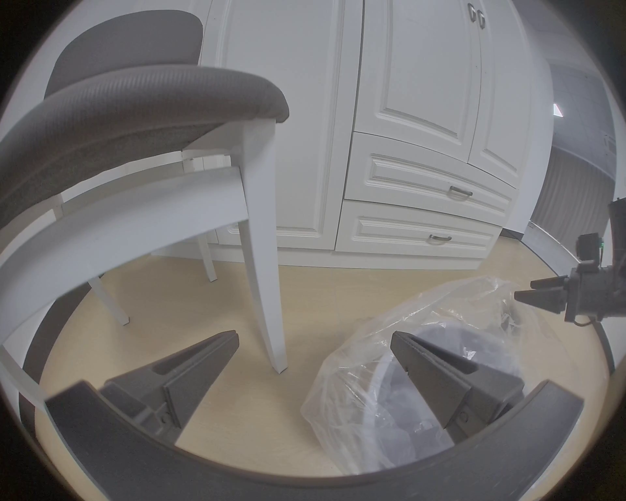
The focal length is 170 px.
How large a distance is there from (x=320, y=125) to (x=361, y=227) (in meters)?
0.319

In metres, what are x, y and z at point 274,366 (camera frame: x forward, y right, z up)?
(0.292, -0.076, -0.229)

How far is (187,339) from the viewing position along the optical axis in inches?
13.30

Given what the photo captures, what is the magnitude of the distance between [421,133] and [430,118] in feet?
0.179

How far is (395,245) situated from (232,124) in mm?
586

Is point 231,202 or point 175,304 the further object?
point 175,304

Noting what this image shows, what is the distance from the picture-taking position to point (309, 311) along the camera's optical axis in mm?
459

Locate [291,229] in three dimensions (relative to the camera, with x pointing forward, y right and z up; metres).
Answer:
(0.524, -0.066, 0.068)

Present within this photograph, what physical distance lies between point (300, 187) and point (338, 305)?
35.4cm

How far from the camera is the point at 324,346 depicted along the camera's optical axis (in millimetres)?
374

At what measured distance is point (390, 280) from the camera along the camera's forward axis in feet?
1.927

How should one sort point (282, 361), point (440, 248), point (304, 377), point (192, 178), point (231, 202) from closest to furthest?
point (192, 178)
point (231, 202)
point (282, 361)
point (304, 377)
point (440, 248)

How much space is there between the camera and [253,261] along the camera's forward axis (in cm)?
14.0

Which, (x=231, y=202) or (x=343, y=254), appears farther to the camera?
(x=343, y=254)

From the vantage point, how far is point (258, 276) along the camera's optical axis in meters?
0.150

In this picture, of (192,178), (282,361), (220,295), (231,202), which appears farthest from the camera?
(220,295)

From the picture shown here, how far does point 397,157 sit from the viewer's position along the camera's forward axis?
391mm

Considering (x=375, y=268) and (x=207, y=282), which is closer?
(x=207, y=282)

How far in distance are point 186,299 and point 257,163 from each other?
0.529m

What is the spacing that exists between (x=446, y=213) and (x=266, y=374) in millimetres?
709

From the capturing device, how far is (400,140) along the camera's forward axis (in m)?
0.368

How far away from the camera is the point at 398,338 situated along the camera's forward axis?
0.264 ft

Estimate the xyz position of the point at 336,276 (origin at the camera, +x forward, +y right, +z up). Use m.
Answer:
(0.588, 0.084, -0.090)
